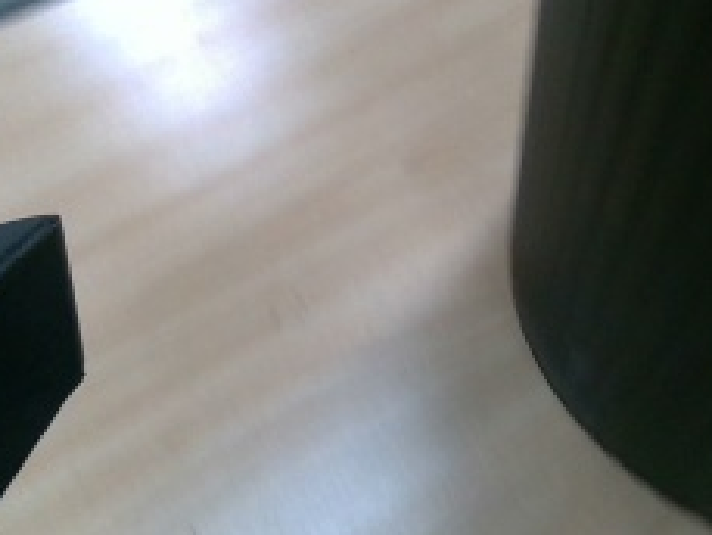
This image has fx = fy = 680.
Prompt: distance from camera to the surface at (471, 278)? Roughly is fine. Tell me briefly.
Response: The depth of the surface at (471, 278) is 0.25 m.

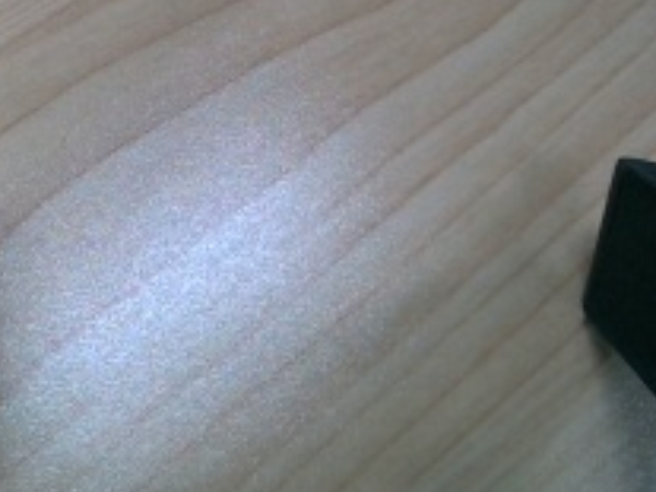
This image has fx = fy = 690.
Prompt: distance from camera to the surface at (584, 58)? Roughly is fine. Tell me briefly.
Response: The depth of the surface at (584, 58) is 0.12 m.

